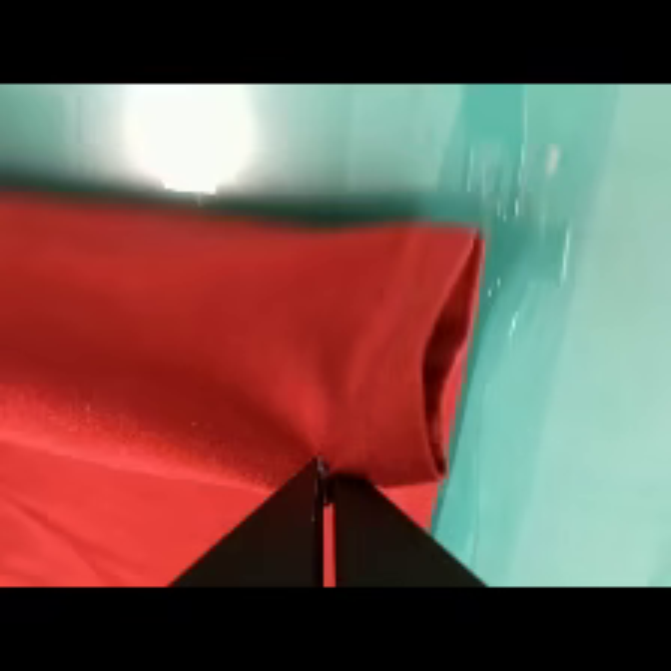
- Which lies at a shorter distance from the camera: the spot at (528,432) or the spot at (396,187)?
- The spot at (396,187)
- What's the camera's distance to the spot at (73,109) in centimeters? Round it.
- 25 cm
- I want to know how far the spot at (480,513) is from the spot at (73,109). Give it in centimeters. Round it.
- 23 cm
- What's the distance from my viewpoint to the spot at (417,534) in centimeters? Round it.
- 12 cm
